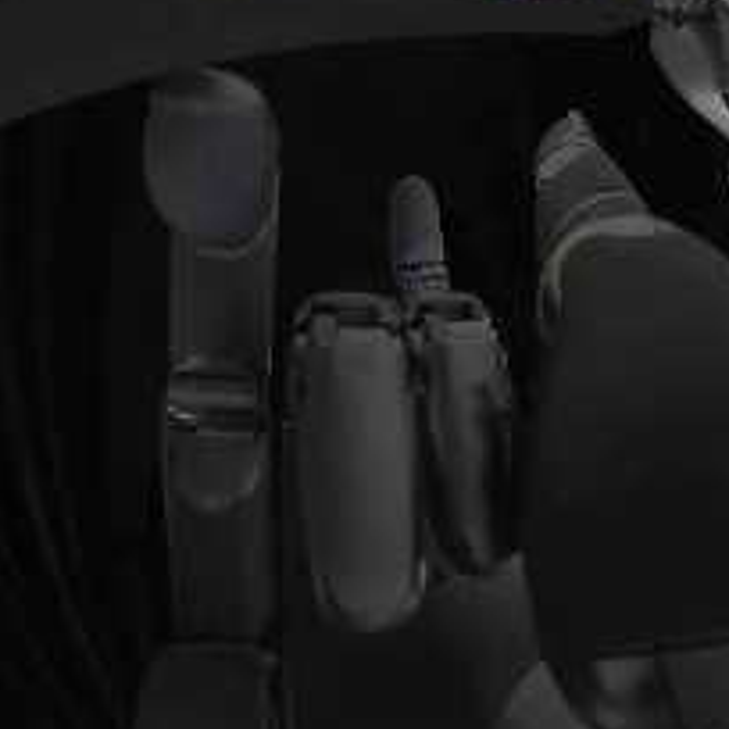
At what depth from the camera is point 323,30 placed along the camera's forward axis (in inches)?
15.31

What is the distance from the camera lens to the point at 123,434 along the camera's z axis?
939 millimetres

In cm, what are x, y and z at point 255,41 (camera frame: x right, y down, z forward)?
(-10.1, -20.4, 36.2)

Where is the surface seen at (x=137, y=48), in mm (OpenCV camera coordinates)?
(-170, -164, 299)

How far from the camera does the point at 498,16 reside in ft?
1.612

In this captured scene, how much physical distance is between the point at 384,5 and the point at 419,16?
0.230 feet

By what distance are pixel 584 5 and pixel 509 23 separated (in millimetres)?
112

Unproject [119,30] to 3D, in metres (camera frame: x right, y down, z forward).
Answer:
(-0.167, -0.157, 0.266)

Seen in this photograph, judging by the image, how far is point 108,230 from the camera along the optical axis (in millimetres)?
855

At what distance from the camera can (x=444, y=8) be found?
0.424 metres

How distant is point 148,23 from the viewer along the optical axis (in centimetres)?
27.5

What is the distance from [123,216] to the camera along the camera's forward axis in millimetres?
832

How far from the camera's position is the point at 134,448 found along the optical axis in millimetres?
924

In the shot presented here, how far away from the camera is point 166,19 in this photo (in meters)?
0.280
